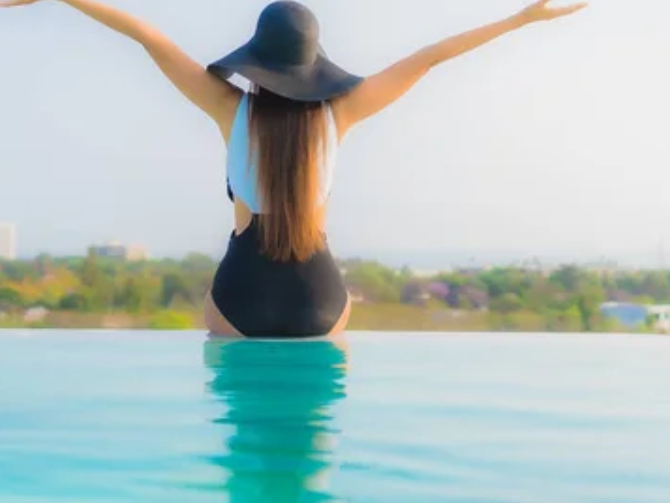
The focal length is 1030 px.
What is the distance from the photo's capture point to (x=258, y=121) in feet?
14.4

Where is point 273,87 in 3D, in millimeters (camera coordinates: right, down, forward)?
(-258, -684, 4262)

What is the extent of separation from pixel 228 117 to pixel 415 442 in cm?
218

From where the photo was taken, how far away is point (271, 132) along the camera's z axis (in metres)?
4.38

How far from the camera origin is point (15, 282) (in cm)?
1341

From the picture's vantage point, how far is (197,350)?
552 cm

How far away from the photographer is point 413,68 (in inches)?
180

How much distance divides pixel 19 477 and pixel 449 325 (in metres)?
5.74

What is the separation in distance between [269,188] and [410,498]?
7.88 ft

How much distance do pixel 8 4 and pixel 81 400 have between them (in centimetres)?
176

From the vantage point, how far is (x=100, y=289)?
12.5 m

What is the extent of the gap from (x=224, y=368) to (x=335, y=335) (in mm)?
810

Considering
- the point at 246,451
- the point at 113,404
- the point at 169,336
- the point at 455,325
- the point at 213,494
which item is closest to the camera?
the point at 213,494

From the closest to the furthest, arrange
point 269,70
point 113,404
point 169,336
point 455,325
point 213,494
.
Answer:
1. point 213,494
2. point 113,404
3. point 269,70
4. point 169,336
5. point 455,325

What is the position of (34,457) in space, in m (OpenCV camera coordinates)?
(-0.75, 0.51, 2.53)

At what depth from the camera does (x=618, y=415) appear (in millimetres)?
3470

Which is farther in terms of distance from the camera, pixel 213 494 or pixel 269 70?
pixel 269 70

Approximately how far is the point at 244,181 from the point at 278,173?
0.16m

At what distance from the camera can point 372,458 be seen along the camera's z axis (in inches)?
100

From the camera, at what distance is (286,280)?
4.49m

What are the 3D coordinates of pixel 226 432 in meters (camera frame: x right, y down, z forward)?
(-0.29, 0.49, 2.77)

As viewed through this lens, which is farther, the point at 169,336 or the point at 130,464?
the point at 169,336
